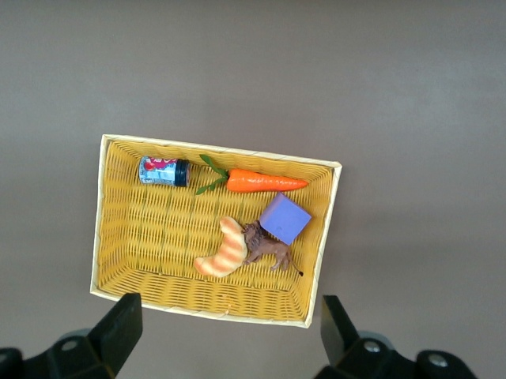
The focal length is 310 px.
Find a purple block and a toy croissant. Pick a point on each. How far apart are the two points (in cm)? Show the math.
Purple block: pixel (283, 219), depth ≈ 50.2 cm
Toy croissant: pixel (229, 258), depth ≈ 54.2 cm
Offset in the image plane ≈ 11.7 cm
Depth offset = 54.2 - 50.2 = 4.0 cm
Distance = sqrt(offset in the image plane^2 + depth offset^2) = sqrt(11.7^2 + 4.0^2) = 12.4 cm
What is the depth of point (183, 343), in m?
0.602
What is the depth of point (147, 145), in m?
0.496
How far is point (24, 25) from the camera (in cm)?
53.0
